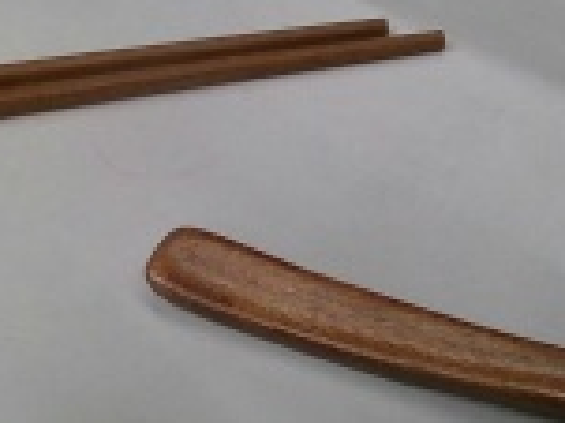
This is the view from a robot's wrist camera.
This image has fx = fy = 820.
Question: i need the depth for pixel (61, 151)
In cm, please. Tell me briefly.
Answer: Along the camera's viewing axis, pixel (61, 151) is 19.1 centimeters out.

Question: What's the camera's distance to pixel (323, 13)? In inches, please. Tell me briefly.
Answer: Pixel (323, 13) has a depth from the camera of 8.4 inches.

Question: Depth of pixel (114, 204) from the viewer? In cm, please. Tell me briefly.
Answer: Pixel (114, 204) lies at roughly 17.9 centimeters from the camera.

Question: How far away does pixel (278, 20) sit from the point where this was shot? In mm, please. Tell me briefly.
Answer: The camera sees pixel (278, 20) at a depth of 215 millimeters.

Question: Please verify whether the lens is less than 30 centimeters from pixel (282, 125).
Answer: Yes

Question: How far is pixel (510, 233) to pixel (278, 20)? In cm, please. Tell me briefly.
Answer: The 3D distance between pixel (510, 233) and pixel (278, 20) comes to 8.8 centimeters.

